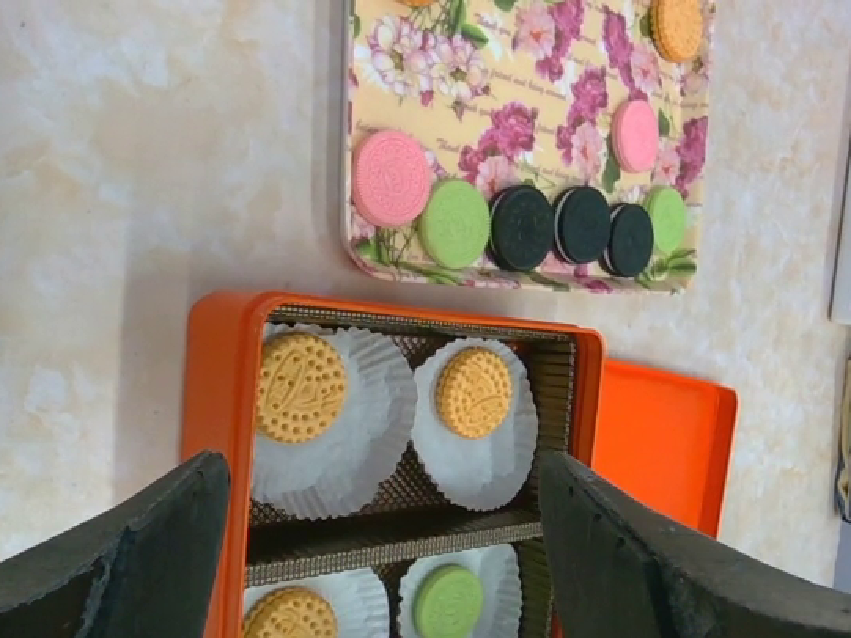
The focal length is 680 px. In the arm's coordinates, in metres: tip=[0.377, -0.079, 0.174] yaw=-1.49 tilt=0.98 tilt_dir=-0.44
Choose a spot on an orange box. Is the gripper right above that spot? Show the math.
Orange box: at (221, 379)
Spot straight below the gripper: (150, 404)
Offset right in the picture: about 0.014 m
Offset up in the picture: about 0.012 m
Picture right, in the arm's axes = (cos(yaw), sin(yaw)) = (cos(-1.49), sin(-1.49)) = (0.081, -0.997)
Picture up, in the arm's axes = (-sin(yaw), cos(yaw)) = (0.997, 0.081)
Move = offset right * picture right + offset up * picture up = 0.014 * (0.081, -0.997) + 0.012 * (0.997, 0.081) = (0.013, -0.013) m
New position = tip + move = (0.377, -0.079) + (0.013, -0.013) = (0.390, -0.092) m
Length of the move = sqrt(0.013^2 + (-0.013)^2) = 0.018 m
Lined up (within 0.02 m)? 0.018 < 0.02, so yes
